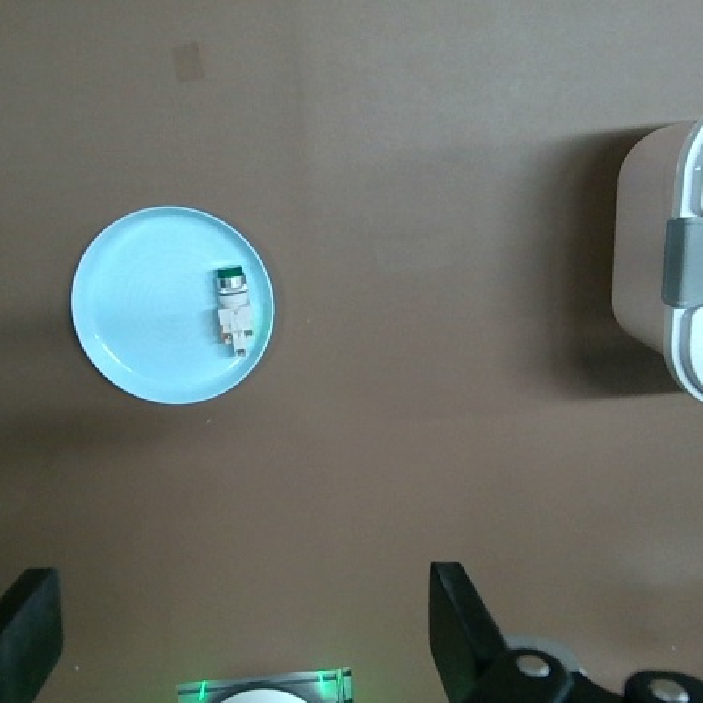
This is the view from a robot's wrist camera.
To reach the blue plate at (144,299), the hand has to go left.
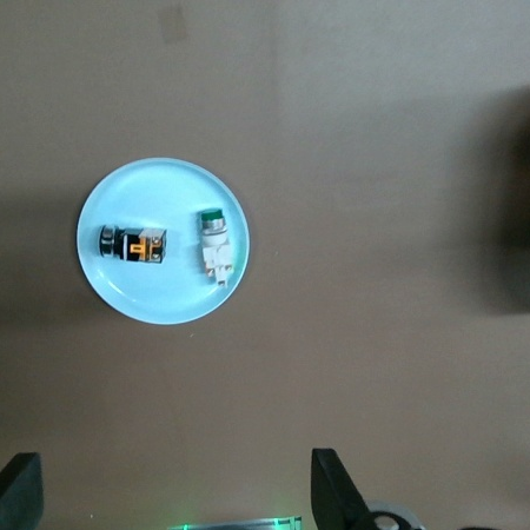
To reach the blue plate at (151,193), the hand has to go left.
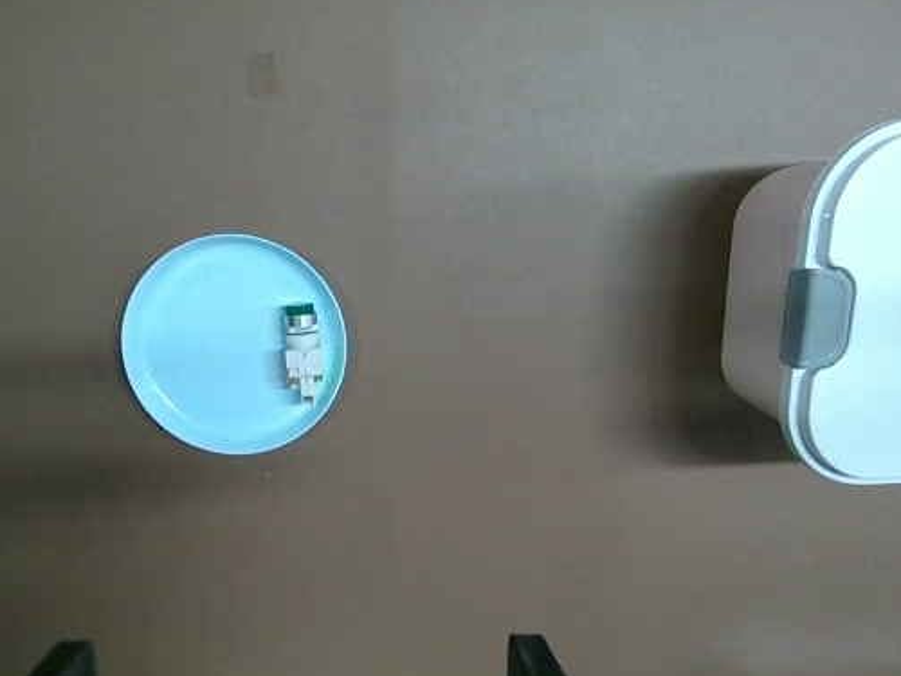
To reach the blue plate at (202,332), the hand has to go left.
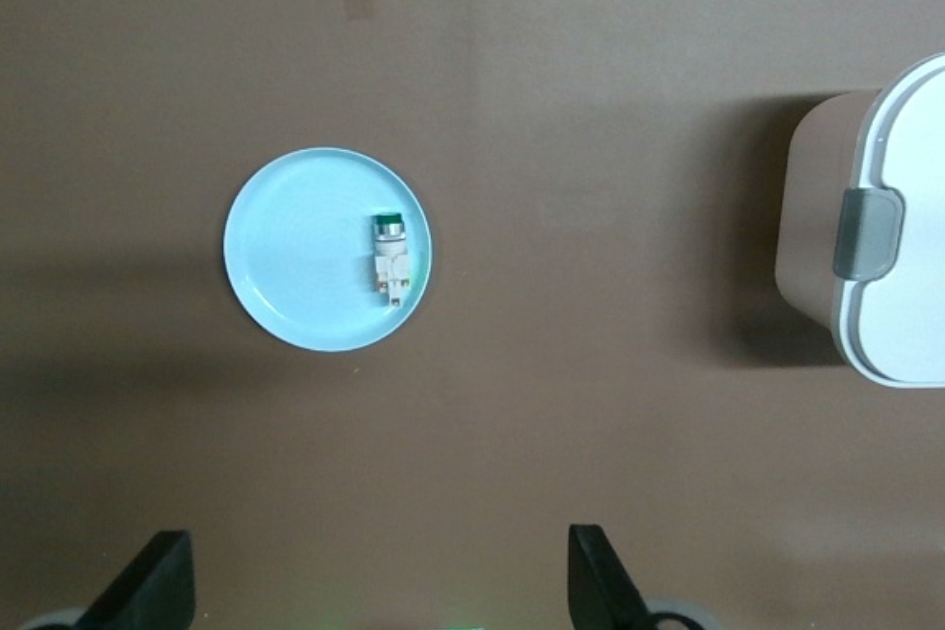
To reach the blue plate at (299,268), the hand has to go left.
